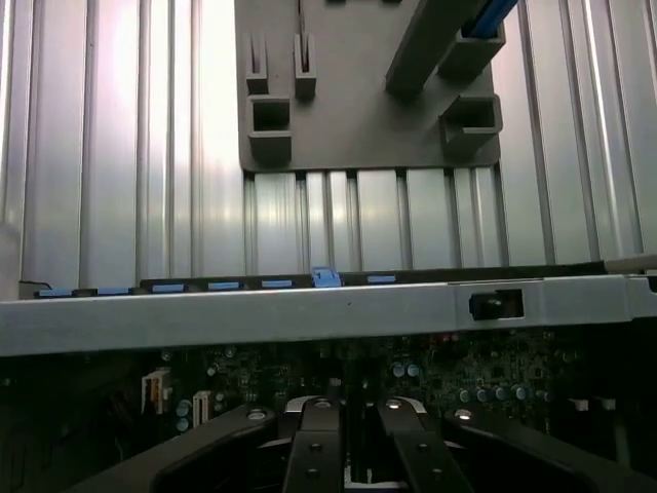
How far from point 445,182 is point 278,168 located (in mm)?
134

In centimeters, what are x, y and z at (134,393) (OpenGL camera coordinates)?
(-12.2, -9.0, -25.3)

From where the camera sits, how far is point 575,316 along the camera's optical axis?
14.3 cm

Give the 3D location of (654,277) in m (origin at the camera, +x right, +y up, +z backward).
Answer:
(0.136, -0.011, -0.166)

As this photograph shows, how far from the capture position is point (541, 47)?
35.1cm

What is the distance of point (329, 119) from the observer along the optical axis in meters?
0.319

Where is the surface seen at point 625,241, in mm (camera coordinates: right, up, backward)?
(247, 8, -331)

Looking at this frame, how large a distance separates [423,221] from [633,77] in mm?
237

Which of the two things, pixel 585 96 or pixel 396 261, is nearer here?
pixel 396 261

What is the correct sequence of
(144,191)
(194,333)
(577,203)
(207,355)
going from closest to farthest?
1. (194,333)
2. (207,355)
3. (144,191)
4. (577,203)

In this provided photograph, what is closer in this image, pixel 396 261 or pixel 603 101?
pixel 396 261

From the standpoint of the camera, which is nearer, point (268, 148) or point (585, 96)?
point (268, 148)

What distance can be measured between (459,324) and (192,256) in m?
0.218

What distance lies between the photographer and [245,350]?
10.90 inches

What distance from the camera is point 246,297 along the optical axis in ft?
0.438

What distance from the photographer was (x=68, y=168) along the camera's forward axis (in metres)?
0.301

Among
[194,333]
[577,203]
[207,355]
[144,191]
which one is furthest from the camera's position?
[577,203]

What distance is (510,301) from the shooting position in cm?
14.3

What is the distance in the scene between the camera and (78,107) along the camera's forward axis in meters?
0.309

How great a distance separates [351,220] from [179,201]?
132 millimetres

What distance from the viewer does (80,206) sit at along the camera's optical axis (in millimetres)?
298

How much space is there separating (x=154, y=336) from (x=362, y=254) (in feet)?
0.660

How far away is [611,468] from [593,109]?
0.360 meters
